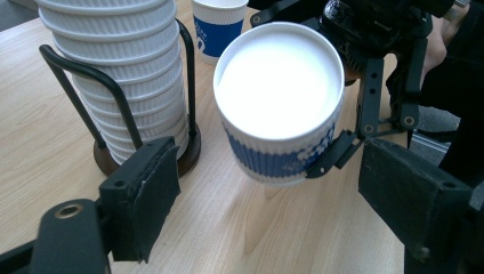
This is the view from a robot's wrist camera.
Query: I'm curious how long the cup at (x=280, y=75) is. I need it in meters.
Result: around 0.091 m
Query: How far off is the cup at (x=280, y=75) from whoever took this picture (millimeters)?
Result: around 117 mm
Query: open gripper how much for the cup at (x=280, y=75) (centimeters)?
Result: around 5.5 cm
